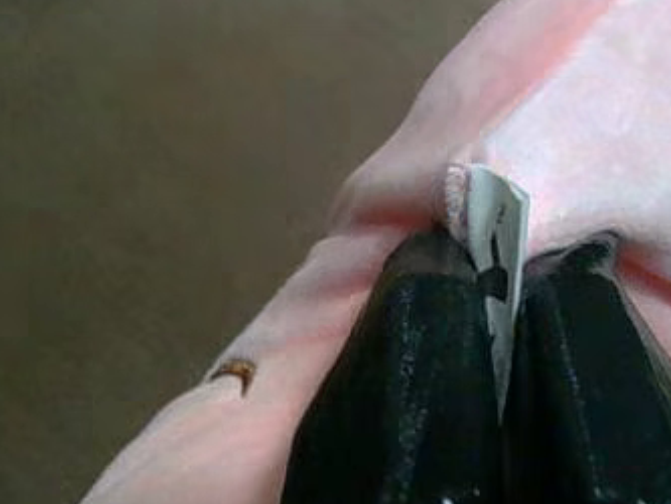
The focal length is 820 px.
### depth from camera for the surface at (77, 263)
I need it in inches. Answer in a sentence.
The depth of the surface at (77, 263) is 13.5 inches.

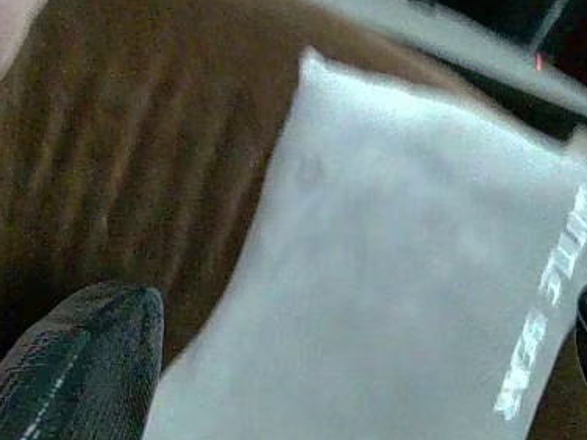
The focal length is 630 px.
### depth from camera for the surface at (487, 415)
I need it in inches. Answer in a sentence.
The depth of the surface at (487, 415) is 14.6 inches.

